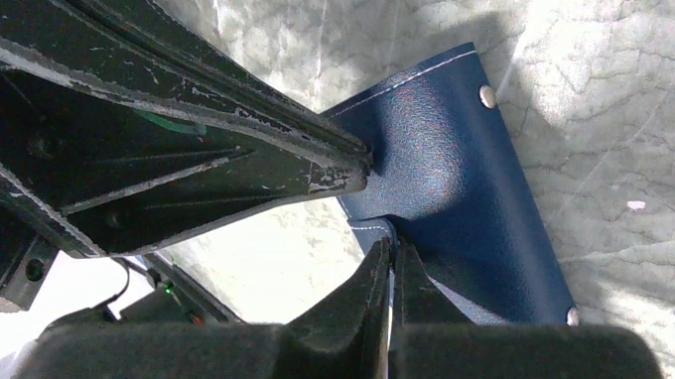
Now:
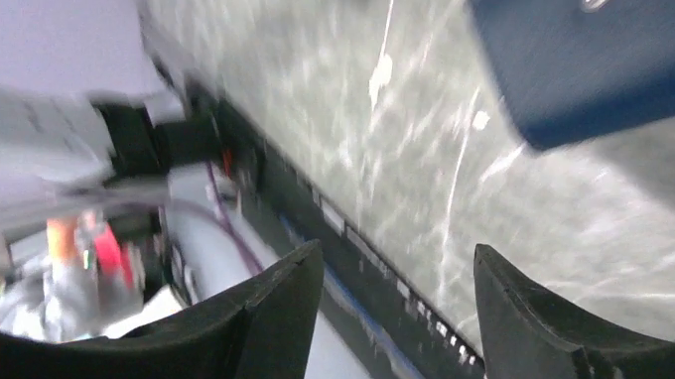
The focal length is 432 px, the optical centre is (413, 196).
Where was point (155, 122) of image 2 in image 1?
[120, 320]
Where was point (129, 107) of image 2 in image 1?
[91, 320]
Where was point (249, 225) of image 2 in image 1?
hidden
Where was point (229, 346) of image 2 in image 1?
on the gripper
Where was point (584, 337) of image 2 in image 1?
on the gripper
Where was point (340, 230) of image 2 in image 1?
hidden
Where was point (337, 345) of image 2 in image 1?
out of view
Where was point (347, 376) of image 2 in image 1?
out of view
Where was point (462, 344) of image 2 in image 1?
out of view
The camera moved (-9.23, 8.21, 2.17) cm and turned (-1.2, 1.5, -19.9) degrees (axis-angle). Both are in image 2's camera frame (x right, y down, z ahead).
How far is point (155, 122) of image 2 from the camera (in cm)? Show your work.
Same point in image 1: (120, 320)
Lens distortion: small
Without the rotation = (120, 320) rotated by (1.2, -1.5, 19.9) degrees = (81, 202)
Disparity in y = 202 − 122 = 80 px
Pixels from centre = 202 − 196 = 6 px
Depth = (focal length × move down − pixels from centre × move ahead) ÷ disparity = (432 × 8.21 − 6 × 2.17) ÷ 80 = (3546.72 − 13.02) ÷ 80 = 3533.7 ÷ 80 = 44.2 cm
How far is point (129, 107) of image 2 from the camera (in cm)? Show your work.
Same point in image 1: (91, 320)
Lens distortion: small
Without the rotation = (91, 320) rotated by (1.2, -1.5, 19.9) degrees = (52, 192)
Disparity in y = 192 − 107 = 85 px
Pixels from centre = 192 − 196 = -4 px
Depth = (focal length × move down − pixels from centre × move ahead) ÷ disparity = (432 × 8.21 − (-4) × 2.17) ÷ 85 = (3546.72 − (-8.68)) ÷ 85 = 3555.4 ÷ 85 = 41.8 cm
